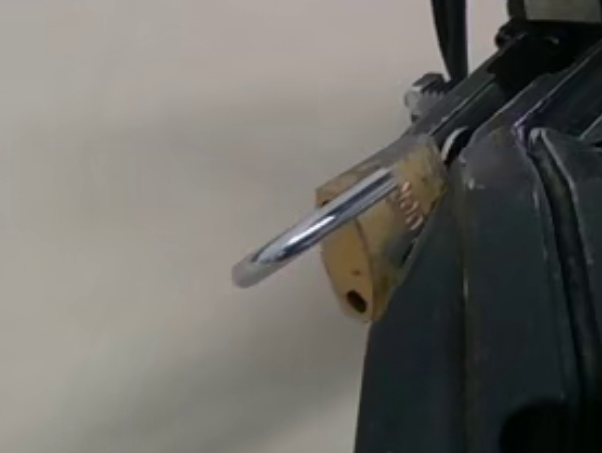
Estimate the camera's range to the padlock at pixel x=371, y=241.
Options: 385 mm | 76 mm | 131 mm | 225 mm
131 mm
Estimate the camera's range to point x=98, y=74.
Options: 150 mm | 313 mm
313 mm
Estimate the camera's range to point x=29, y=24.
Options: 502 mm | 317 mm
317 mm
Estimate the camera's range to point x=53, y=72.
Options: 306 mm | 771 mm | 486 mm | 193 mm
306 mm
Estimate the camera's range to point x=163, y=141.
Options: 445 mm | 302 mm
302 mm
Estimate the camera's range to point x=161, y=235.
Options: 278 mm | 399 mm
278 mm
